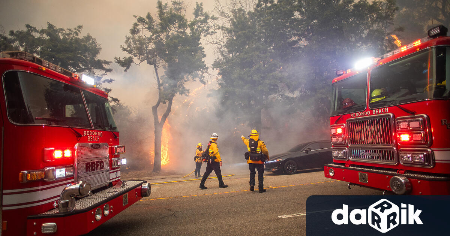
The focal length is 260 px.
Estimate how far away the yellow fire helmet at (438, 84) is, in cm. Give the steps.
Endpoints: (424, 89), (445, 83)
Actual size ~ 34.6 cm
Size in the image = sqrt((445 - 424)**2 + (89 - 83)**2) = 22 px
Distance from the camera = focal length * actual size / size in the image = 260 * 34.6 / 22 = 408.9 cm
